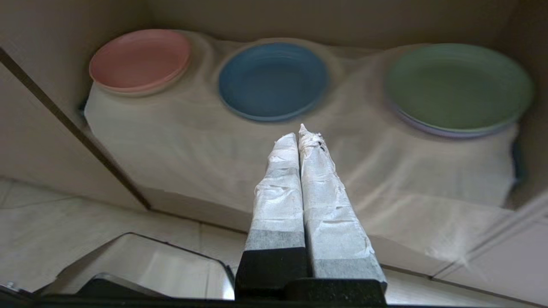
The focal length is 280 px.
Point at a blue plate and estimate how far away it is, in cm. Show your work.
Location: (273, 80)
Opposite edges: (218, 93), (328, 72)
Size in the image = sqrt((328 - 218)^2 + (93 - 72)^2) = 112 px
Actual size ≈ 19.9 cm
Distance from the camera = focal length * actual size / size in the image = 280 * 19.9 / 112 = 49.8 cm
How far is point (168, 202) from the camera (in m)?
0.789
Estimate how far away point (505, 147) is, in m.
0.390
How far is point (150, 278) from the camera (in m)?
0.546
